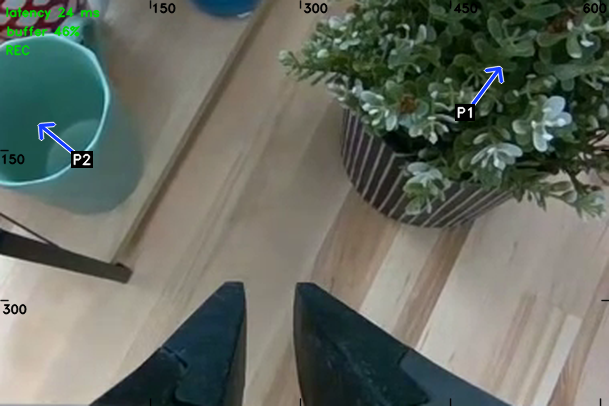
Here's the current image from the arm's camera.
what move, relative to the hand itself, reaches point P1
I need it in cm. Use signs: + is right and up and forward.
[9.4, 4.1, 11.0]
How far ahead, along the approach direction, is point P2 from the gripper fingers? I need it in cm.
24.6
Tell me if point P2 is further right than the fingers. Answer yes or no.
No
